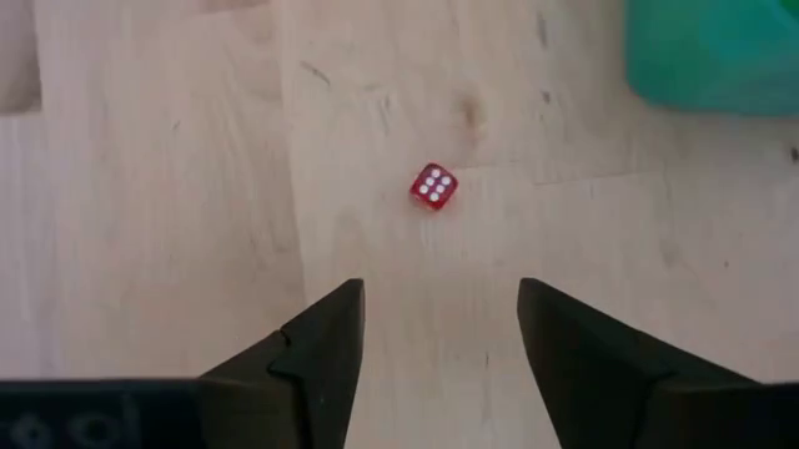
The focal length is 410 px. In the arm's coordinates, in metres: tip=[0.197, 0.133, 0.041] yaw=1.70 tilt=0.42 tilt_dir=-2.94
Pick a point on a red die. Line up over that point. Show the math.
Red die: at (433, 186)
Going straight down, the gripper lands at: (432, 278)
Error right in the image ≈ 0.001 m
Error up in the image ≈ 0.035 m
Image right, in the arm's axes = (cos(yaw), sin(yaw)) = (cos(1.70), sin(1.70)) = (-0.129, 0.992)
Image up, in the arm's axes = (-sin(yaw), cos(yaw)) = (-0.992, -0.129)
Move = error right * image right + error up * image up = 0.001 * (-0.129, 0.992) + 0.035 * (-0.992, -0.129) = (-0.035, -0.004) m
New position = tip + move = (0.197, 0.133) + (-0.035, -0.004) = (0.162, 0.129) m
Distance to move = sqrt((-0.035)^2 + (-0.004)^2) = 0.035 m
Lined up before moving (within 0.02 m)? 0.035 >= 0.02, so no
